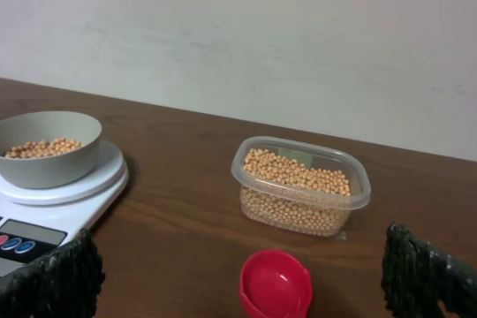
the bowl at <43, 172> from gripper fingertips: 27.9 centimeters
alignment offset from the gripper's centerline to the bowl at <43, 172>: Left: 19.8 centimeters; down: 6.4 centimeters
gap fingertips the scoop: 19.6 centimeters
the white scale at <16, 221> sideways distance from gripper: Left: 22.6 centimeters
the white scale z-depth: 29.0 centimeters
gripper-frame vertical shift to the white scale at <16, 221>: Down: 10.8 centimeters
